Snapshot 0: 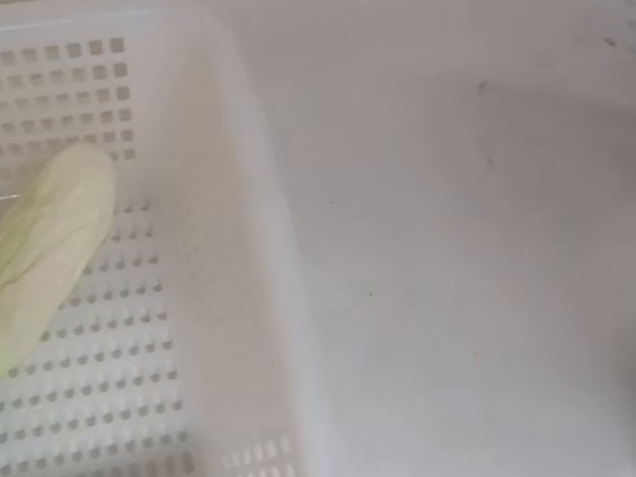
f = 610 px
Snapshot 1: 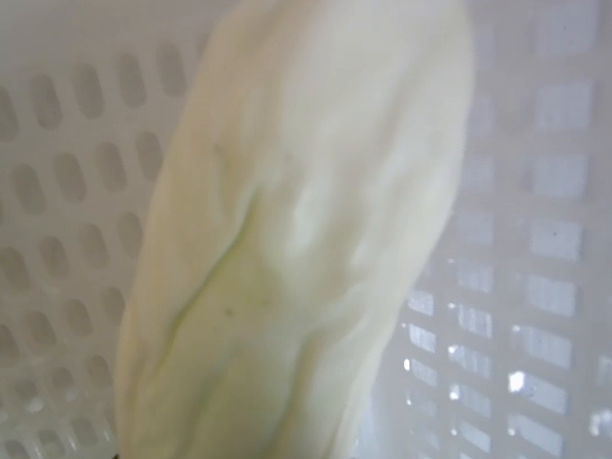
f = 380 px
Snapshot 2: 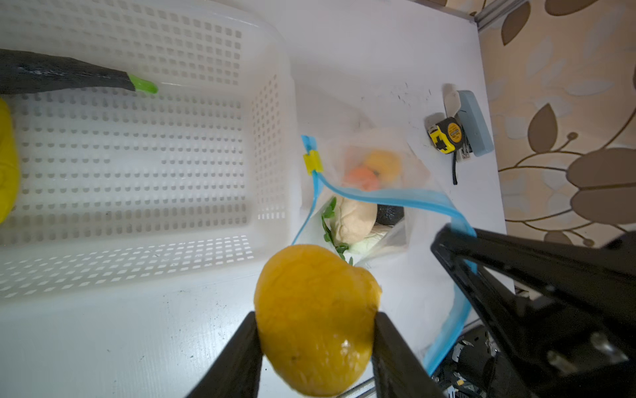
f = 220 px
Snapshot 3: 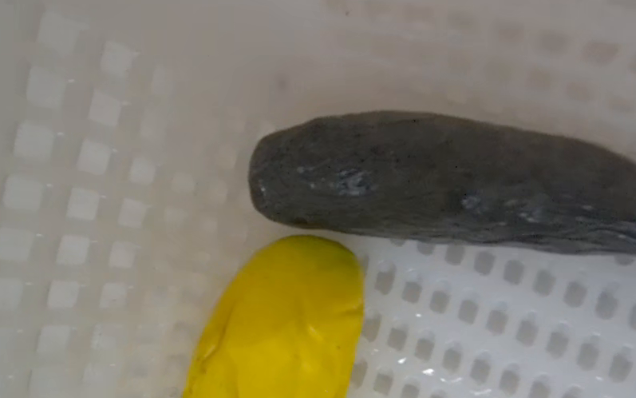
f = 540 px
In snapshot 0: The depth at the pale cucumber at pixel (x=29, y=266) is 11.1 inches.
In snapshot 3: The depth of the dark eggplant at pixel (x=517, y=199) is 5.5 inches.
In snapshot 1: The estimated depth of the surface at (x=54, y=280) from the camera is 3.3 inches.
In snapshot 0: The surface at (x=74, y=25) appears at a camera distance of 10.8 inches.
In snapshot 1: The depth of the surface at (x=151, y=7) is 3.2 inches.
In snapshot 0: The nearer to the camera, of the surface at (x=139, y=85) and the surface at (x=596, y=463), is the surface at (x=139, y=85).
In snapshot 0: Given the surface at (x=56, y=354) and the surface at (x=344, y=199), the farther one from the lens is the surface at (x=344, y=199).
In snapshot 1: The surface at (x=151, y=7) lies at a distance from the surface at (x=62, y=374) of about 3.5 inches.
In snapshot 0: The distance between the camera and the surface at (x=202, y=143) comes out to 11.7 inches.
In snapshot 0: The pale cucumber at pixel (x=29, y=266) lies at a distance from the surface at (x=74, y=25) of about 4.3 inches.
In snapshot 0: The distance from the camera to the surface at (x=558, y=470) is 14.2 inches.
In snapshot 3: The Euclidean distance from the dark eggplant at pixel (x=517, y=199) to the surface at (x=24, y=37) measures 4.7 inches.
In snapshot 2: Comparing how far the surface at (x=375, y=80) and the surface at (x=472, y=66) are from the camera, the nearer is the surface at (x=375, y=80).
